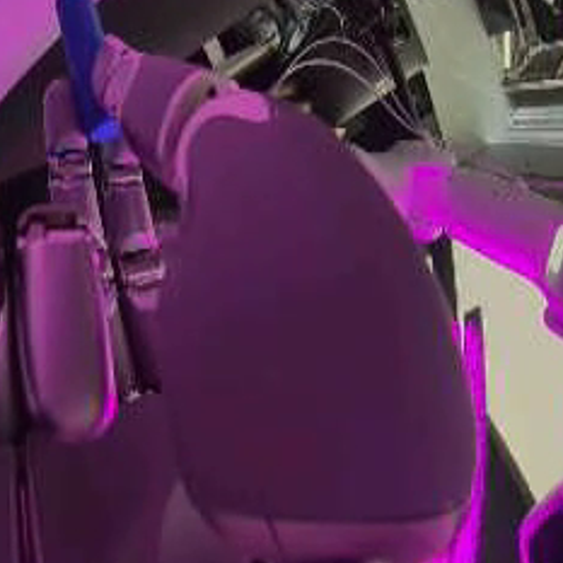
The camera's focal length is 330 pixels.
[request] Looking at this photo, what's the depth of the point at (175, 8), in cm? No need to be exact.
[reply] 27
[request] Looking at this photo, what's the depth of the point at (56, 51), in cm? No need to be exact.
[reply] 18
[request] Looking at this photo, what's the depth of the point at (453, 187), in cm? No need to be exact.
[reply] 45
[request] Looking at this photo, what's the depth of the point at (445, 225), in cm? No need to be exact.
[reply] 47
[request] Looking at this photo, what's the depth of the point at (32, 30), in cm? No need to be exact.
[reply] 13
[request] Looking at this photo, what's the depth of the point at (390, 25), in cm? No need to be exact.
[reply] 51
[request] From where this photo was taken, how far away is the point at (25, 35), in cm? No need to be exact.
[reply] 12
